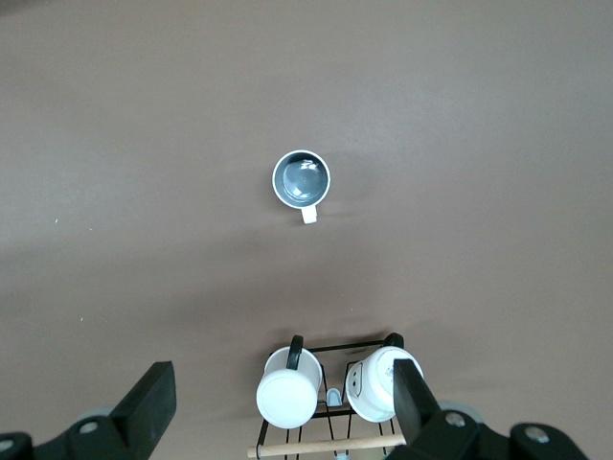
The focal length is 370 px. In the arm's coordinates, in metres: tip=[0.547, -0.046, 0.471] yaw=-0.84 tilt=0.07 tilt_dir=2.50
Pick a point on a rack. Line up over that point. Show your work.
Rack: pixel (330, 398)
Where the gripper would land: (319, 230)
Gap right in the image ≈ 0.019 m
Gap up in the image ≈ -0.226 m
Image right, in the arm's axes = (cos(yaw), sin(yaw)) = (cos(-0.84), sin(-0.84)) = (0.667, -0.745)
Image up, in the arm's axes = (-sin(yaw), cos(yaw)) = (0.745, 0.667)
Move = gap right · image right + gap up · image up = 0.019 · (0.667, -0.745) + (-0.226) · (0.745, 0.667) = (-0.156, -0.165) m
Target = tip + move = (0.547, -0.046) + (-0.156, -0.165) = (0.391, -0.211) m
Distance to move = √((-0.156)² + (-0.165)²) = 0.227 m
Lined up before moving (within 0.02 m)? 0.227 ≥ 0.02, so no
